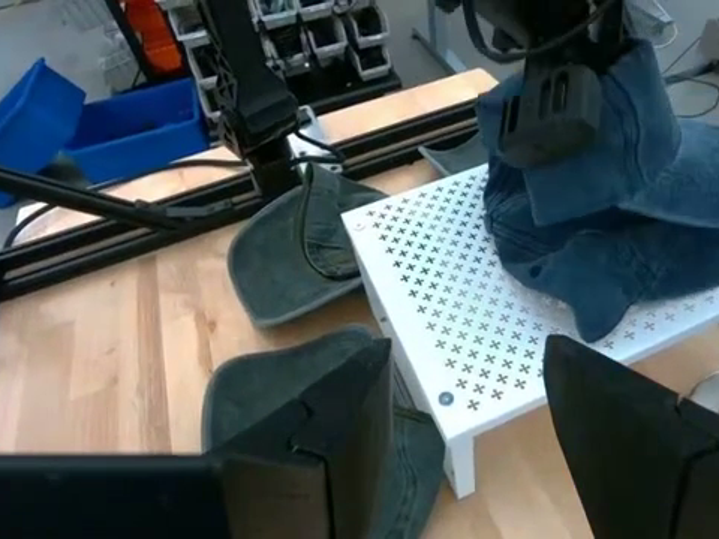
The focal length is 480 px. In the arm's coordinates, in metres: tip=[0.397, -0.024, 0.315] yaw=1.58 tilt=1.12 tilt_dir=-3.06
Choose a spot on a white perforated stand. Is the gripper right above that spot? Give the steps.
White perforated stand: pixel (448, 285)
Spot straight below the gripper: below the picture
Gap right in the picture: about -0.014 m
Gap up in the picture: about 0.175 m
Picture right, in the arm's axes = (cos(yaw), sin(yaw)) = (cos(1.58), sin(1.58)) = (-0.009, 1.000)
Picture up, in the arm's axes = (-sin(yaw), cos(yaw)) = (-1.000, -0.009)
Move = gap right * picture right + gap up * picture up = -0.014 * (-0.009, 1.000) + 0.175 * (-1.000, -0.009) = (-0.175, -0.016) m
Target = tip + move = (0.397, -0.024) + (-0.175, -0.016) = (0.222, -0.040) m
Length of the move = sqrt((-0.175)^2 + (-0.016)^2) = 0.176 m
Lined up (within 0.02 m)? 0.176 >= 0.02, so no
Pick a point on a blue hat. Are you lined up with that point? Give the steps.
Blue hat: pixel (658, 180)
Spot straight below the gripper: below the picture
Gap right in the picture: about 0.119 m
Gap up in the picture: about 0.177 m
Picture right, in the arm's axes = (cos(yaw), sin(yaw)) = (cos(1.58), sin(1.58)) = (-0.009, 1.000)
Picture up, in the arm's axes = (-sin(yaw), cos(yaw)) = (-1.000, -0.009)
Move = gap right * picture right + gap up * picture up = 0.119 * (-0.009, 1.000) + 0.177 * (-1.000, -0.009) = (-0.178, 0.117) m
Target = tip + move = (0.397, -0.024) + (-0.178, 0.117) = (0.219, 0.093) m
Length of the move = sqrt((-0.178)^2 + 0.117^2) = 0.213 m
Lined up (within 0.02 m)? 0.213 >= 0.02, so no
